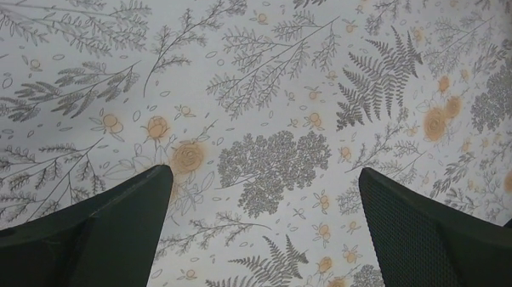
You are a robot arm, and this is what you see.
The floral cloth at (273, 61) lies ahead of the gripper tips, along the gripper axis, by 188 mm.
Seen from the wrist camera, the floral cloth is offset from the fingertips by 8 mm right.
